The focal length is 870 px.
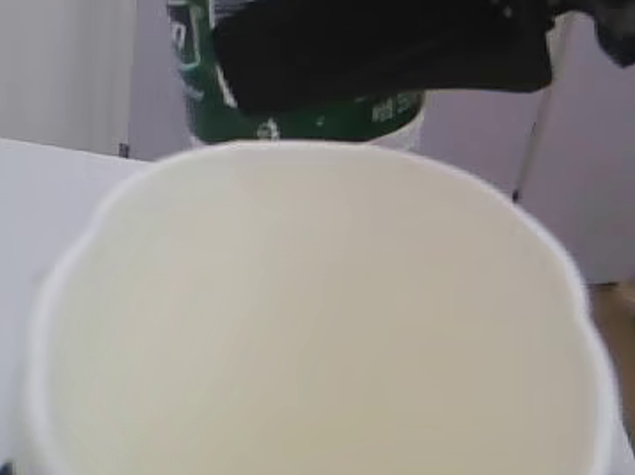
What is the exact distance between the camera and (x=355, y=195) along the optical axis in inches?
4.69

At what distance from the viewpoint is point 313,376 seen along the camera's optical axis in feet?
0.43

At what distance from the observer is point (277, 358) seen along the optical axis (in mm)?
130

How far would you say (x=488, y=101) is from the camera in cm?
167.9

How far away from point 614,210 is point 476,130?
14.99 inches

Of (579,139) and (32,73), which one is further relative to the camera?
(579,139)

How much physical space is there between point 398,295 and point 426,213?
0.01 m

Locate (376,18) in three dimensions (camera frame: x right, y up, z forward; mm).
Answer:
(14, 51, 205)

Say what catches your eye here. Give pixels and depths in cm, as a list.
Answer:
- cup (318, 373): 13.2 cm

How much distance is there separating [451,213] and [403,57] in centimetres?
10.3

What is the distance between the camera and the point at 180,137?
163.6 cm

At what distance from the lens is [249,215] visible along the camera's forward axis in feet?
0.39

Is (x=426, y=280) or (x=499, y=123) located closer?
(x=426, y=280)

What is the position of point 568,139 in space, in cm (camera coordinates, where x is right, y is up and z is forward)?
(49.7, 19.6, 175.9)

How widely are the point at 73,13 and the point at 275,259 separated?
1.21 meters

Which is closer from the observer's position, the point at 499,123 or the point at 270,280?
the point at 270,280

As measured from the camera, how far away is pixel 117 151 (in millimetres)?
1583

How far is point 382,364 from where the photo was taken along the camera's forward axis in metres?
0.13
